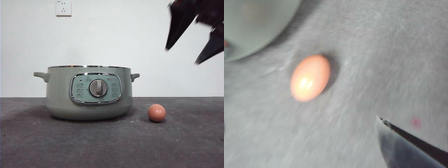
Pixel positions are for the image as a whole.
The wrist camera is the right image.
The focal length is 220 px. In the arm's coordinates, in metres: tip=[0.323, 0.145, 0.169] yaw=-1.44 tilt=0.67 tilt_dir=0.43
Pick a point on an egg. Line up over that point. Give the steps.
Egg: pixel (310, 77)
Where the gripper would land: (330, 131)
Gap right in the image ≈ -0.018 m
Gap up in the image ≈ 0.061 m
Image right, in the arm's axes = (cos(yaw), sin(yaw)) = (cos(-1.44), sin(-1.44)) = (0.130, -0.991)
Image up, in the arm's axes = (-sin(yaw), cos(yaw)) = (0.991, 0.130)
Move = gap right × image right + gap up × image up = -0.018 × (0.130, -0.991) + 0.061 × (0.991, 0.130) = (0.058, 0.026) m
Target = tip + move = (0.323, 0.145) + (0.058, 0.026) = (0.381, 0.171) m
Distance to move = √(0.058² + 0.026²) = 0.064 m
Already lined up (within 0.02 m)? 0.064 ≥ 0.02, so no
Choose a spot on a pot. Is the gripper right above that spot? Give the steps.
Pot: pixel (257, 17)
Where the gripper would land: (330, 131)
Gap right in the image ≈ -0.068 m
Gap up in the image ≈ 0.118 m
Image right, in the arm's axes = (cos(yaw), sin(yaw)) = (cos(-1.44), sin(-1.44)) = (0.130, -0.991)
Image up, in the arm's axes = (-sin(yaw), cos(yaw)) = (0.991, 0.130)
Move = gap right × image right + gap up × image up = -0.068 × (0.130, -0.991) + 0.118 × (0.991, 0.130) = (0.108, 0.083) m
Target = tip + move = (0.323, 0.145) + (0.108, 0.083) = (0.431, 0.228) m
Distance to move = √(0.108² + 0.083²) = 0.136 m
Lined up (within 0.02 m)? 0.136 ≥ 0.02, so no
